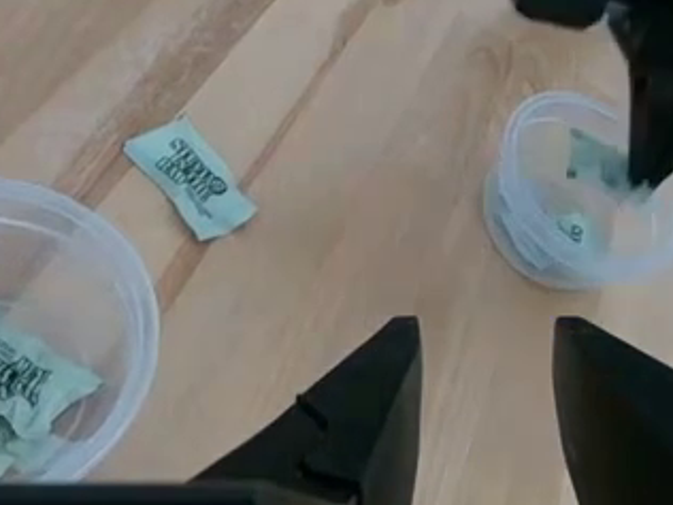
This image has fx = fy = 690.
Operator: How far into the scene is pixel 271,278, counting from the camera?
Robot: about 308 mm
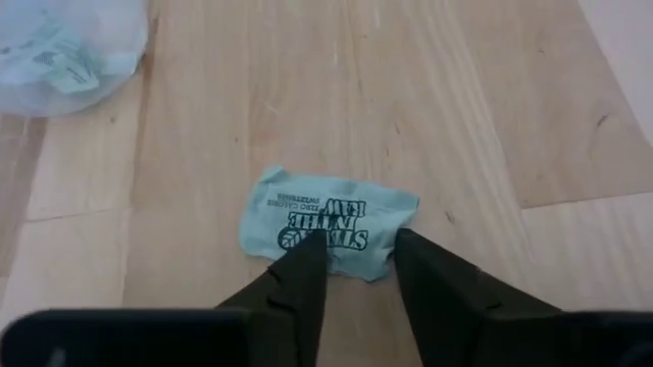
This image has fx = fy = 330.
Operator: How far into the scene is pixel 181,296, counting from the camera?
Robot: about 110 mm
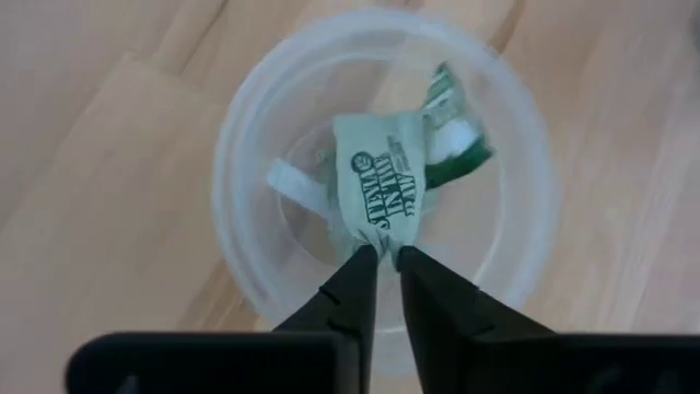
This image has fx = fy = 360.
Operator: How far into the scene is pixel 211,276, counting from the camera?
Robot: about 139 mm
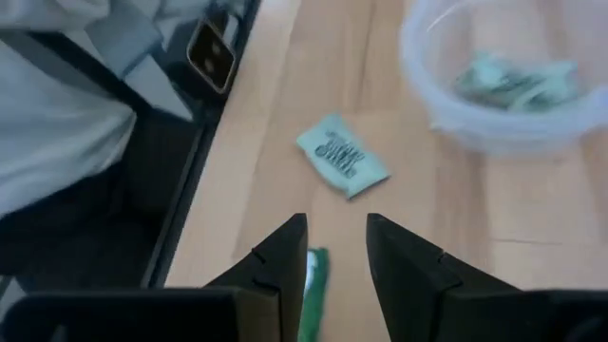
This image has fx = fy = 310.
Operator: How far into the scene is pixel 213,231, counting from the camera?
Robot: about 201 mm
